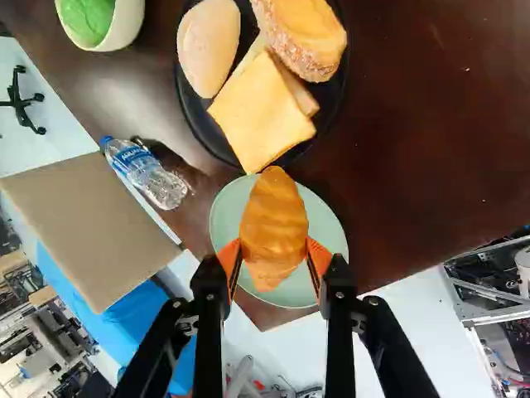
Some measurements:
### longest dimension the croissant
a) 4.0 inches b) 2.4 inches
a

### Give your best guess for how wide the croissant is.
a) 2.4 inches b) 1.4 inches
a

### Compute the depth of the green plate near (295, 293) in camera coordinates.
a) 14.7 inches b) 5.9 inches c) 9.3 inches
a

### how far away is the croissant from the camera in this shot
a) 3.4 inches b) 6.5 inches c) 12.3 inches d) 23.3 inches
b

